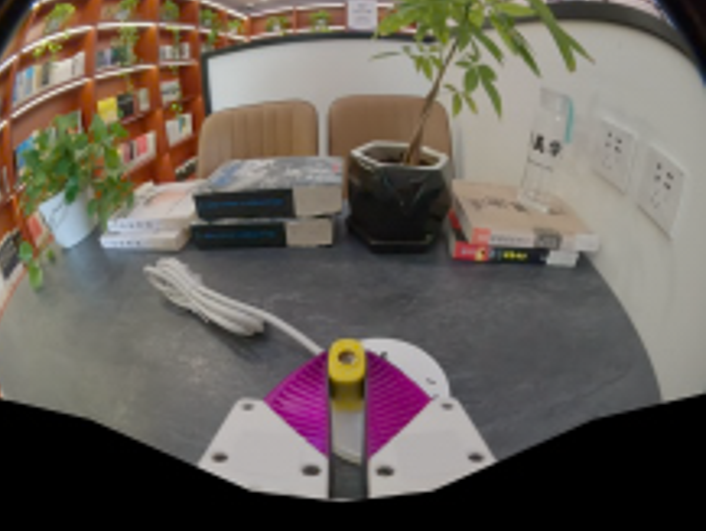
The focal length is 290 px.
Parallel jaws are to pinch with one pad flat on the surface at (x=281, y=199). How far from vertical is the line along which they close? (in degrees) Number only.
85
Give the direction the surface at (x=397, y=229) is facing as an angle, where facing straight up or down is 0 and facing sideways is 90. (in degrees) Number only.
82
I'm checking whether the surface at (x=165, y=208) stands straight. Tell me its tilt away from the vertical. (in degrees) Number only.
89
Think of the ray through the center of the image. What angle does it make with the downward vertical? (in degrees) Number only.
52
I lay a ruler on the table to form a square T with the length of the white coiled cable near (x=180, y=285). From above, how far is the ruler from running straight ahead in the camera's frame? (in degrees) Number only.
23
